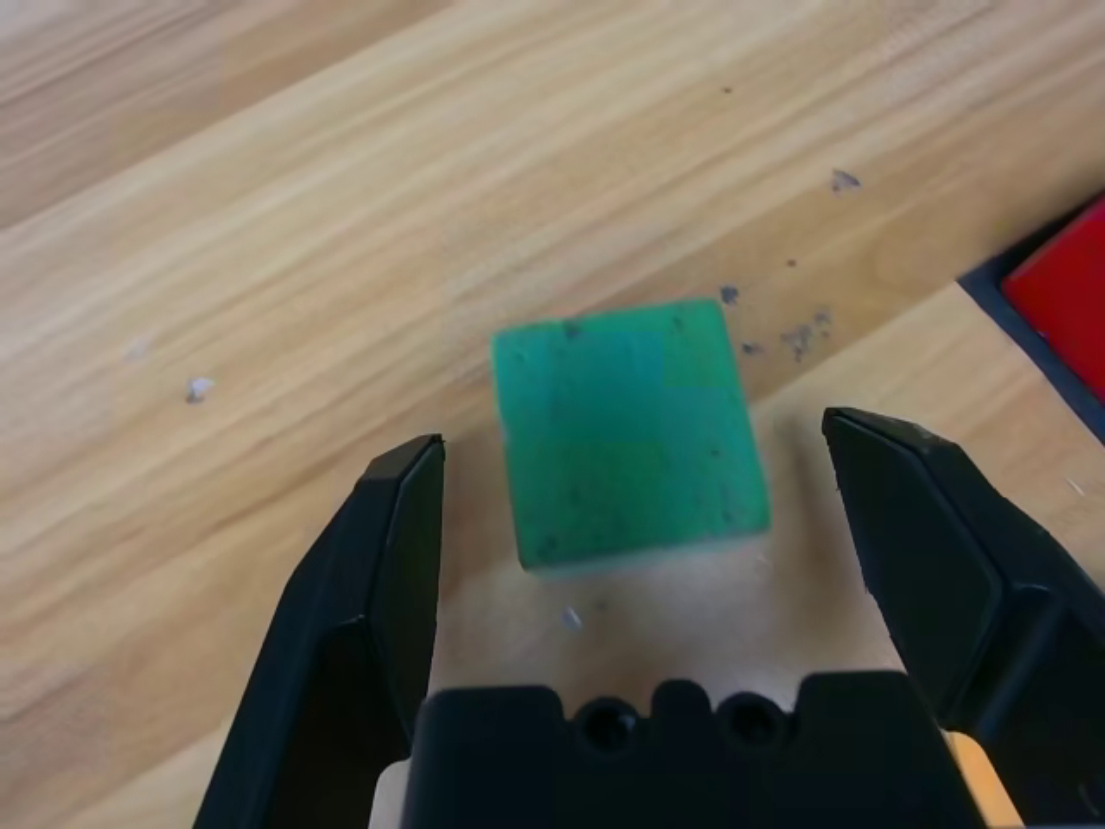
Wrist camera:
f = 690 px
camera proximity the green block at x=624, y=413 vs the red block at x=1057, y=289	The green block
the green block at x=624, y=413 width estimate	1.5in
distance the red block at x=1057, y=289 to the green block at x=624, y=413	3.9in
